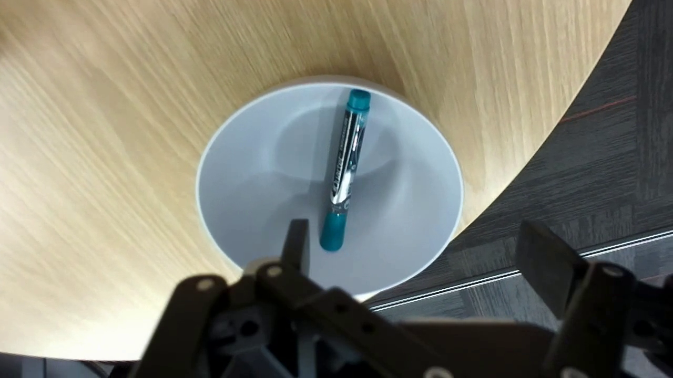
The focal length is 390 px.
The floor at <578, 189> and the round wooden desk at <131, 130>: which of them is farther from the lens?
the floor
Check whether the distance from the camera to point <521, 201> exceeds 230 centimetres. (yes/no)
no
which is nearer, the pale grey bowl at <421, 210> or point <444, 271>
the pale grey bowl at <421, 210>
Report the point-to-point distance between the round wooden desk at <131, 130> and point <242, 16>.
12.3 centimetres
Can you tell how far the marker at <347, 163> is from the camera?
27.6 centimetres
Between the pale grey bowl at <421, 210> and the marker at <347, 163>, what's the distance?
6.7 centimetres
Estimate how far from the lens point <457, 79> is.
26.7 centimetres
